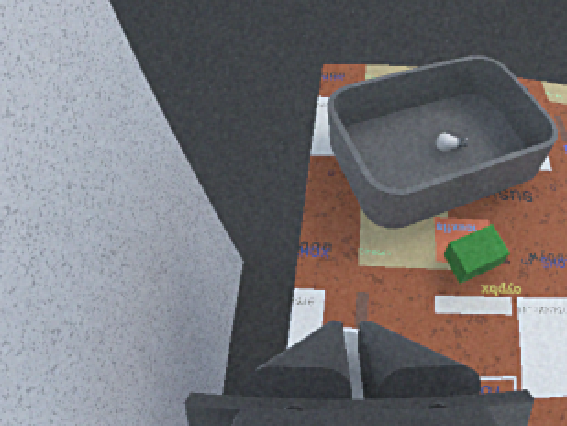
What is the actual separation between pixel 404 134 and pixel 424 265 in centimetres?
19.3

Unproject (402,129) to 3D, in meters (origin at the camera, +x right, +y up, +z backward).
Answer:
(0.163, 0.117, -0.540)

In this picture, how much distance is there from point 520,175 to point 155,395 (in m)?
0.787

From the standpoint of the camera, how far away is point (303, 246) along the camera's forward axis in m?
0.473

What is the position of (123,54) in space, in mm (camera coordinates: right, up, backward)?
(-282, 279, -644)

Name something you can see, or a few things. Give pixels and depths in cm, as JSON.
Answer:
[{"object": "block", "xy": [476, 254], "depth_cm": 40.0}, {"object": "bulb", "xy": [450, 142], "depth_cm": 49.2}, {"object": "bin", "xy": [410, 131], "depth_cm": 53.7}]

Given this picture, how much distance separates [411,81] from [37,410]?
676mm

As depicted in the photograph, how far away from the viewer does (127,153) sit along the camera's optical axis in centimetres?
68.9

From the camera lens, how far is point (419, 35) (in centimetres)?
197.3

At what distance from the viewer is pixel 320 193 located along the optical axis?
0.508m

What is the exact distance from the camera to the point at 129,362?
0.688 metres

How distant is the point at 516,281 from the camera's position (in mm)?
408

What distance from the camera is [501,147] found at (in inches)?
19.80

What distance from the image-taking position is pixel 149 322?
2.538 ft
